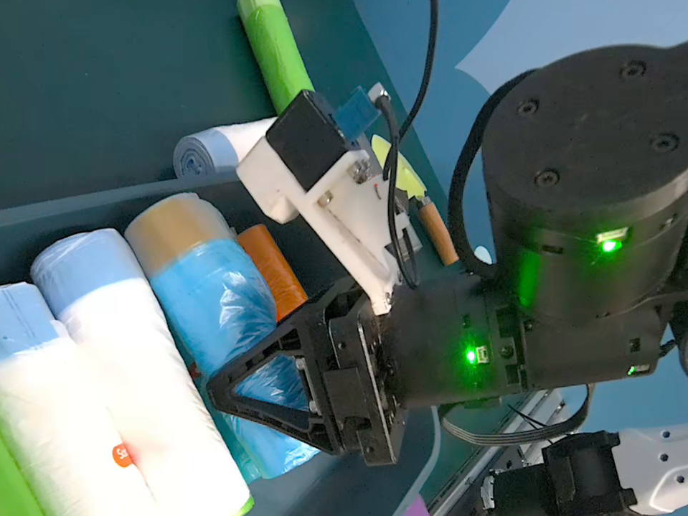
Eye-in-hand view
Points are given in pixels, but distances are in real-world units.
I'd like to know the distance between the spot at pixel (339, 435) and the spot at pixel (146, 189).

Around 16.8cm, point to point.

I'd like to know the distance between the spot at pixel (623, 180) and the spot at pixel (512, 319).

Around 7.7cm, point to point.

I'd like to know the distance between the spot at pixel (202, 503) and the spot at pixel (313, 199).

Around 13.8cm, point to point.

From the camera, how far is the spot at pixel (146, 189)?

That's 27.6cm.

Pick the nearer of the spot at pixel (339, 435) and the spot at pixel (623, 180).

Closer: the spot at pixel (623, 180)

From this vantage point, how far off is the spot at pixel (202, 503)?

Around 20.5cm.

